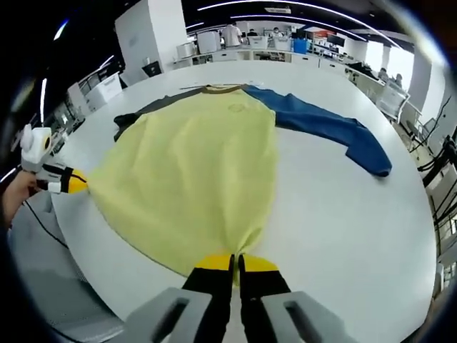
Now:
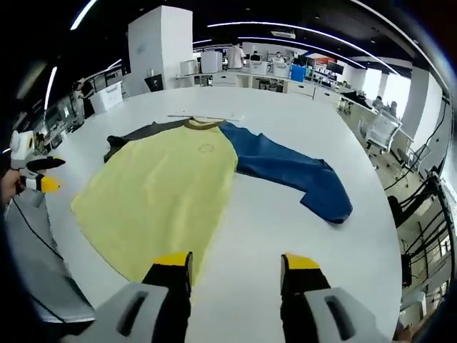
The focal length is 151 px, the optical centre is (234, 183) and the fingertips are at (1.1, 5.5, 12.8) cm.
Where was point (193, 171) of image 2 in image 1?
[227, 130]
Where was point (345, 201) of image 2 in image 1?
[384, 156]
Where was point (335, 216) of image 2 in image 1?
[380, 168]
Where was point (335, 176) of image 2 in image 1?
[370, 134]
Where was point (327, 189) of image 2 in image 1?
[366, 144]
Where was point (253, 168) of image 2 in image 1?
[295, 122]
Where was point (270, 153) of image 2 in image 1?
[305, 111]
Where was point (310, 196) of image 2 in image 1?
[352, 149]
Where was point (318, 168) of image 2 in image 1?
[353, 125]
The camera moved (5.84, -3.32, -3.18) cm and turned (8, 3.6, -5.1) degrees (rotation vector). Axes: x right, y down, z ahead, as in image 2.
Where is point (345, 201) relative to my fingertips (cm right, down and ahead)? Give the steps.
Same point in image 1: (384, 156)
Lens distortion: too large to triangulate
Estimated depth ≈ 21.3 cm
Right of the camera ≈ 19.6 cm
Down from the camera ≈ 3.1 cm
From the fingertips = (right, down, depth) − fingertips = (19.6, 3.1, 21.3) − (1.1, 5.5, 12.8) = (18.5, -2.4, 8.5) cm
Would the fingertips close on that exact spot? no
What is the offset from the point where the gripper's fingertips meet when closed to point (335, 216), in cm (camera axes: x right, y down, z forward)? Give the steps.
Same point in image 1: (380, 168)
Lens distortion: too large to triangulate
Estimated depth ≈ 20.0 cm
Right of the camera ≈ 16.4 cm
Down from the camera ≈ 5.3 cm
From the fingertips = (right, down, depth) − fingertips = (16.4, 5.3, 20.0) − (1.1, 5.5, 12.8) = (15.3, -0.2, 7.2) cm
Would the fingertips close on that exact spot? no
